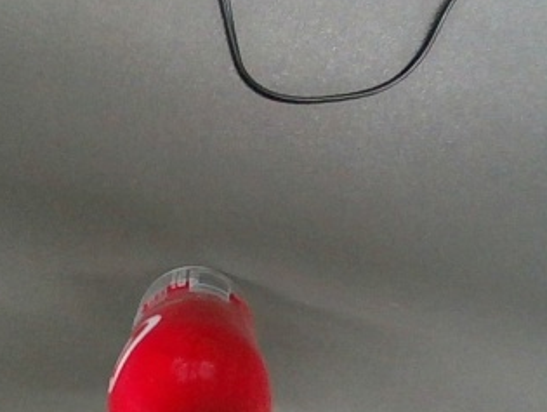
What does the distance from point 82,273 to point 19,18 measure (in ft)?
0.379

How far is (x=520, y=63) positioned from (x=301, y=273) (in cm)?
13.8

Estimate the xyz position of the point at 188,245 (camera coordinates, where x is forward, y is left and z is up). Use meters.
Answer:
(0.302, 0.039, -0.018)

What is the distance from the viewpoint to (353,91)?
0.306 meters

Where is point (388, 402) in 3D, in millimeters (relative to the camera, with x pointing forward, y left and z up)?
(320, -54, -94)

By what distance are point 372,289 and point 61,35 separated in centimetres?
18.0

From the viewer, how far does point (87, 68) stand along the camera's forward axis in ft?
0.954

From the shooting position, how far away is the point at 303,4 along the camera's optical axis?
0.986 ft

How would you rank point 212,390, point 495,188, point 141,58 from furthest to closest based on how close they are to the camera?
point 495,188 → point 141,58 → point 212,390

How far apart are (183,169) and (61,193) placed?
0.055 m

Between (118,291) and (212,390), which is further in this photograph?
(118,291)

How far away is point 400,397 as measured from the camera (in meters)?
0.320

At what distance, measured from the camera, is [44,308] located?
296mm

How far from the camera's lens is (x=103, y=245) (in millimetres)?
297

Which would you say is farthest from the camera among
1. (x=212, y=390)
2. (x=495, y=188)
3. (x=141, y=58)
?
(x=495, y=188)

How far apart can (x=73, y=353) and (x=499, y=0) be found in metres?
0.250

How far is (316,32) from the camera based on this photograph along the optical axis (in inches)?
11.89

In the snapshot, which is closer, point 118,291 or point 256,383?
point 256,383

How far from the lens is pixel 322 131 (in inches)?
12.03

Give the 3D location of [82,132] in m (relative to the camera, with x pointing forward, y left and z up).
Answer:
(0.293, 0.085, 0.032)

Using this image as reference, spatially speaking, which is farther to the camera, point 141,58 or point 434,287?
point 434,287

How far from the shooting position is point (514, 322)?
0.324 meters

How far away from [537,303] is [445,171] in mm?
78
